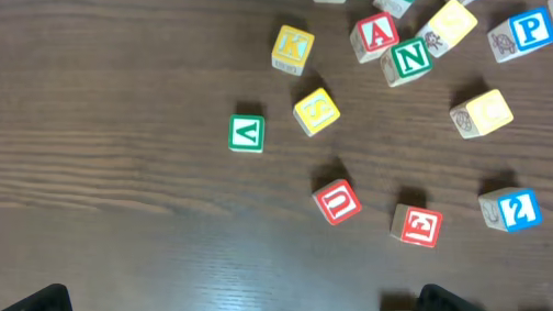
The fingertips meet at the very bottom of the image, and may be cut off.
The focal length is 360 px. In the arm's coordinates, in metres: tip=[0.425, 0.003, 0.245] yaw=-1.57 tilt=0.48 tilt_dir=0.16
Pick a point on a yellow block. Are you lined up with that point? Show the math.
Yellow block: pixel (452, 23)
Spot straight below the gripper: (259, 219)
Offset right in the picture ≈ 0.163 m
Offset up in the picture ≈ 0.172 m
Picture right, in the arm's axes = (cos(yaw), sin(yaw)) = (cos(-1.57), sin(-1.57)) = (0.001, -1.000)
Picture up, in the arm's axes = (-sin(yaw), cos(yaw)) = (1.000, 0.001)
Move = offset right * picture right + offset up * picture up = 0.163 * (0.001, -1.000) + 0.172 * (1.000, 0.001) = (0.172, -0.163) m
Goal = tip + move = (0.425, 0.003) + (0.172, -0.163) = (0.597, -0.160) m
Distance to move = sqrt(0.172^2 + (-0.163)^2) = 0.237 m
Lined up (within 0.02 m)? 0.237 >= 0.02, so no
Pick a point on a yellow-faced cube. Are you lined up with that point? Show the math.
Yellow-faced cube: pixel (289, 54)
Spot straight below the gripper: (259, 219)
Offset right in the picture ≈ 0.025 m
Offset up in the picture ≈ 0.148 m
Picture right, in the arm's axes = (cos(yaw), sin(yaw)) = (cos(-1.57), sin(-1.57)) = (0.001, -1.000)
Picture up, in the arm's axes = (-sin(yaw), cos(yaw)) = (1.000, 0.001)
Move = offset right * picture right + offset up * picture up = 0.025 * (0.001, -1.000) + 0.148 * (1.000, 0.001) = (0.148, -0.025) m
Goal = tip + move = (0.425, 0.003) + (0.148, -0.025) = (0.573, -0.022) m
Distance to move = sqrt(0.148^2 + (-0.025)^2) = 0.150 m
Lined up (within 0.02 m)? 0.150 >= 0.02, so no
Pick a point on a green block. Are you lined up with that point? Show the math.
Green block: pixel (245, 124)
Spot straight below the gripper: (259, 219)
Offset right in the picture ≈ -0.013 m
Offset up in the picture ≈ 0.086 m
Picture right, in the arm's axes = (cos(yaw), sin(yaw)) = (cos(-1.57), sin(-1.57)) = (0.001, -1.000)
Picture up, in the arm's axes = (-sin(yaw), cos(yaw)) = (1.000, 0.001)
Move = offset right * picture right + offset up * picture up = -0.013 * (0.001, -1.000) + 0.086 * (1.000, 0.001) = (0.086, 0.013) m
Goal = tip + move = (0.425, 0.003) + (0.086, 0.013) = (0.511, 0.016) m
Distance to move = sqrt(0.086^2 + 0.013^2) = 0.087 m
Lined up (within 0.02 m)? 0.087 >= 0.02, so no
